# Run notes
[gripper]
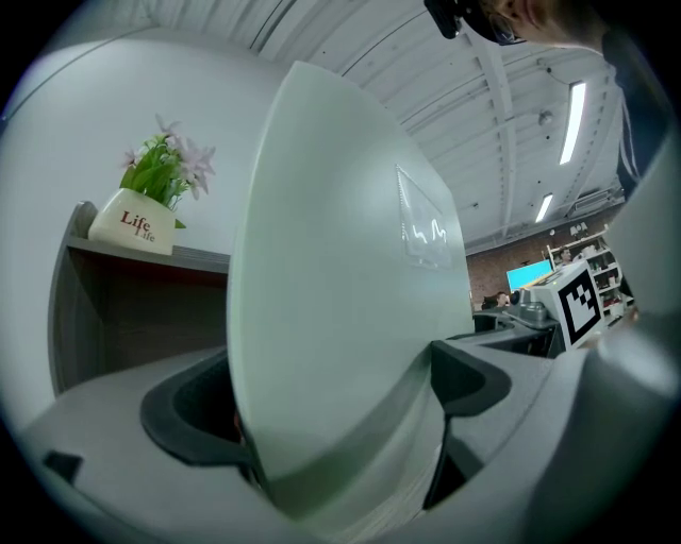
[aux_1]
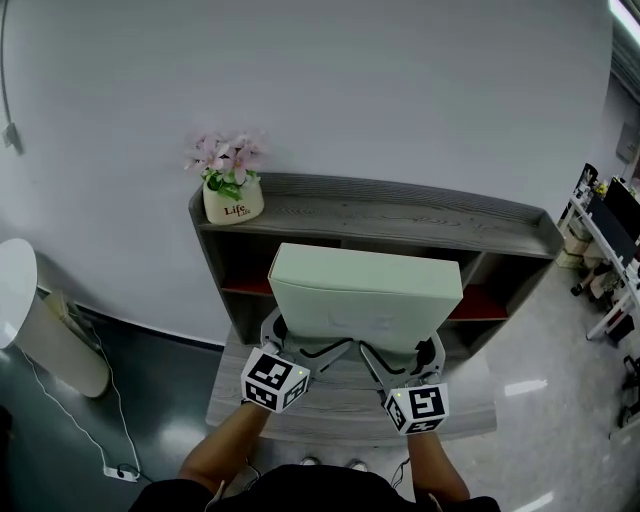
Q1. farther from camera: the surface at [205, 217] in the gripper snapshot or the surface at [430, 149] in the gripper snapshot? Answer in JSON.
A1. {"answer": "surface at [430, 149] in the gripper snapshot"}

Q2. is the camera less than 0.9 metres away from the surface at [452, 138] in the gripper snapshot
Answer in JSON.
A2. {"answer": false}

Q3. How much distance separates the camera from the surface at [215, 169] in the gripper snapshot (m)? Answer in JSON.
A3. {"answer_m": 0.29}

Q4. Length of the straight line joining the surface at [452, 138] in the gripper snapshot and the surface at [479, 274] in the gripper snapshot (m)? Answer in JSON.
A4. {"answer_m": 4.82}

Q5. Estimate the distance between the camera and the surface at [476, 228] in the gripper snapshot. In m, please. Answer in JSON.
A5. {"answer_m": 3.75}

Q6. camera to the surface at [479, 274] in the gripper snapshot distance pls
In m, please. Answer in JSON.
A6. {"answer_m": 4.44}

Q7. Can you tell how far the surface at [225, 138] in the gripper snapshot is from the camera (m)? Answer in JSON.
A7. {"answer_m": 0.32}

